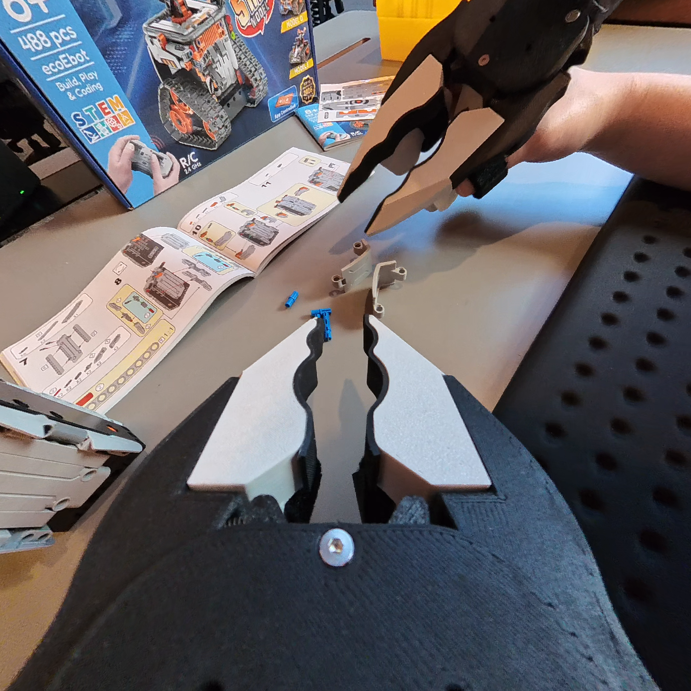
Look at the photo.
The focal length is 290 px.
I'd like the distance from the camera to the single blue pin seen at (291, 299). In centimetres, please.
It's about 23.5 centimetres away.
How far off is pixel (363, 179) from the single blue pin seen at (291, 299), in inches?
Around 4.2 inches.
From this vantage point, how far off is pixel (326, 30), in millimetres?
Approximately 617 millimetres.
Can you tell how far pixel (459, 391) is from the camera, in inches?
Around 3.5 inches.
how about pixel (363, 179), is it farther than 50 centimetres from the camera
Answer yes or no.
no
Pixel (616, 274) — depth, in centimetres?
I'd say 19.5 centimetres.
